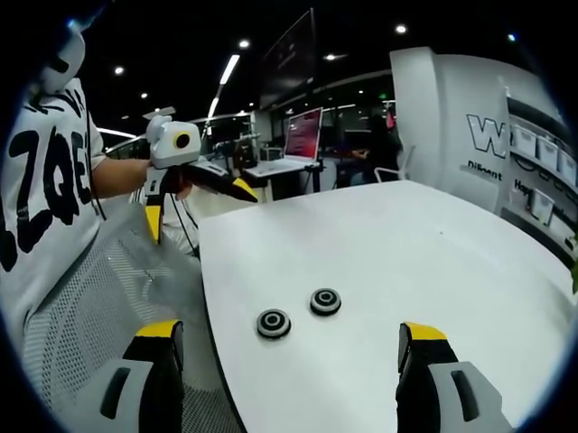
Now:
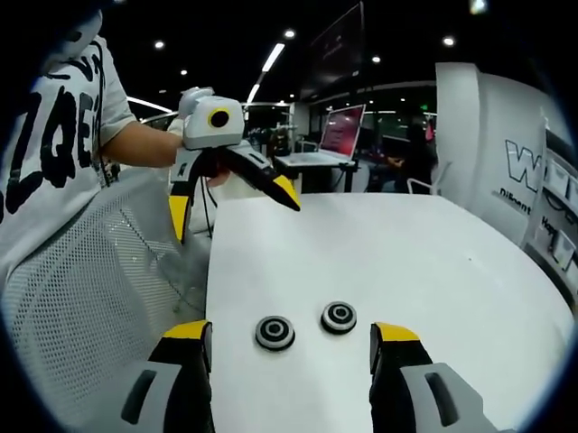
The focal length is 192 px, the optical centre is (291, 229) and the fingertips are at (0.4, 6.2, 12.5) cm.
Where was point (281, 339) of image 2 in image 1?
[279, 327]
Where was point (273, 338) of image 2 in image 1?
[272, 328]
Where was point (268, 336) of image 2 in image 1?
[268, 326]
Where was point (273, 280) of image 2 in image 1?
[262, 280]
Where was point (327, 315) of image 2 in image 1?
[314, 300]
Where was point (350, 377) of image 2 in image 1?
[346, 353]
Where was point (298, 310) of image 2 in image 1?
[289, 301]
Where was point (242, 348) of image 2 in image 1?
[247, 340]
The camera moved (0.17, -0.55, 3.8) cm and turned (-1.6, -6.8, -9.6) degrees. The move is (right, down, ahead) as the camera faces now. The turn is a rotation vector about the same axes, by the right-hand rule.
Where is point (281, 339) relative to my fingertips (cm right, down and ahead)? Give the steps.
Same point in image 1: (279, 327)
Lens distortion: too large to triangulate
Depth by eye ≈ 17.8 cm
Right of the camera ≈ -1.0 cm
Down from the camera ≈ 11.5 cm
Offset = (right, down, depth) − fingertips = (-1.0, 11.5, 17.8) − (0.4, 6.2, 12.5) = (-1.4, 5.3, 5.3) cm
Between the fingers? no
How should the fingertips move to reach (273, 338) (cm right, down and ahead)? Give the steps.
Same point in image 1: (272, 328)
Lens distortion: too large to triangulate
Depth by eye ≈ 17.8 cm
Right of the camera ≈ -1.9 cm
Down from the camera ≈ 11.5 cm
Offset = (right, down, depth) − fingertips = (-1.9, 11.5, 17.8) − (0.4, 6.2, 12.5) = (-2.3, 5.3, 5.3) cm
Between the fingers? no
